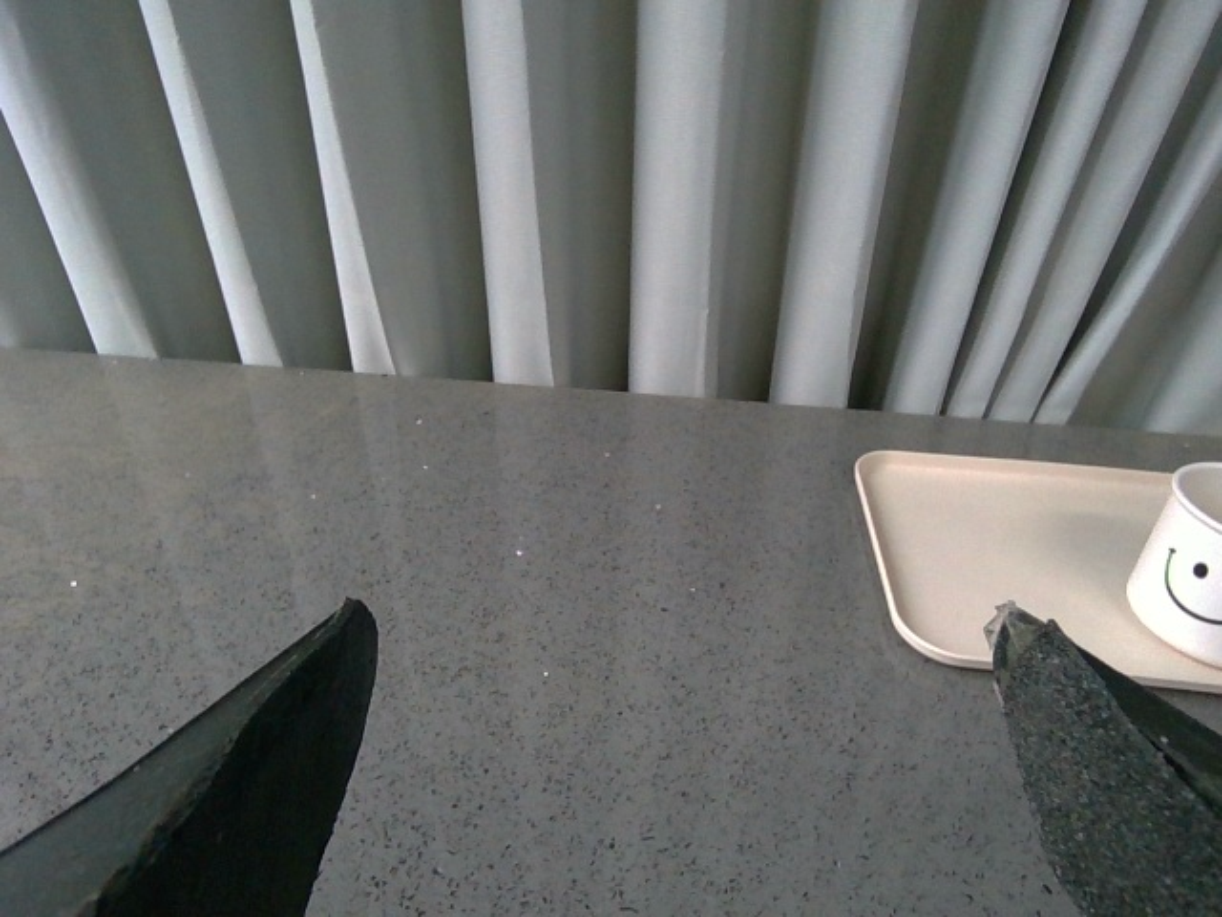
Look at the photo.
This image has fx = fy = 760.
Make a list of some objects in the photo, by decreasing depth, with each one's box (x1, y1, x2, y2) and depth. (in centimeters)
gray curtain: [0, 0, 1222, 434]; 55.5 cm
beige tray: [855, 451, 1222, 693]; 51.7 cm
white smiley mug: [1127, 462, 1222, 667]; 41.6 cm

